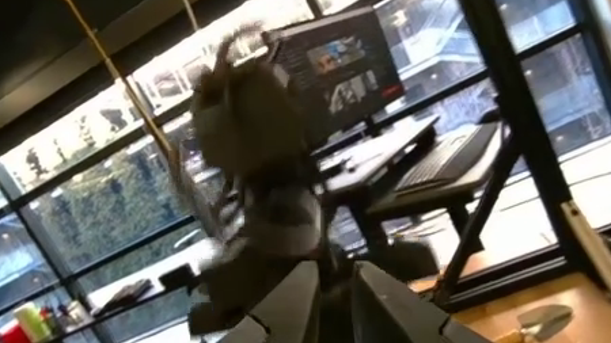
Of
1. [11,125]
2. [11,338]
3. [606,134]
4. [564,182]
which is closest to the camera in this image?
[564,182]

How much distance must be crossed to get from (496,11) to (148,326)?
3898 millimetres

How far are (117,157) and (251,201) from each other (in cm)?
368.6

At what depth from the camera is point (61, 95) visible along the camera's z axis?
139.88 inches

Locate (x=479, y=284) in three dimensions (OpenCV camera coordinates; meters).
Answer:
(0.290, 0.188, 0.727)

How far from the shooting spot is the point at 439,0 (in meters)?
3.249

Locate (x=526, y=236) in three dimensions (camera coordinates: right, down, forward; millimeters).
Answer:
(406, 121, 813)

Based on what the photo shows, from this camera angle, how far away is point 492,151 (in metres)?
1.185

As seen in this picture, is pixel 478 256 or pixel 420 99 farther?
pixel 420 99

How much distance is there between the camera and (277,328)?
0.068 m

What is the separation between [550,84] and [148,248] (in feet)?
11.186

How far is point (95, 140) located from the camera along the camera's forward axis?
360.2cm

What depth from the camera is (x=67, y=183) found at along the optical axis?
3.716m

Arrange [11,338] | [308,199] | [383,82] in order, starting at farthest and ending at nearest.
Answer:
1. [11,338]
2. [383,82]
3. [308,199]

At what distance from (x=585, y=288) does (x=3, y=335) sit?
111.79 inches

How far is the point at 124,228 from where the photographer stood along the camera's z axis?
12.255ft

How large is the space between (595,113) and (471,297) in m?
3.183

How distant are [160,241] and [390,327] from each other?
12.746ft

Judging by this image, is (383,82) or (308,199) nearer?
(308,199)

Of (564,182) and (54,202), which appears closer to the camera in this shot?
(564,182)

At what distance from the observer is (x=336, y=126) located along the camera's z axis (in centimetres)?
142.7

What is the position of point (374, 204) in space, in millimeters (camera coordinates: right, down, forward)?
(195, 95, 1264)

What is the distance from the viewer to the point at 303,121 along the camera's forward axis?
0.888 feet
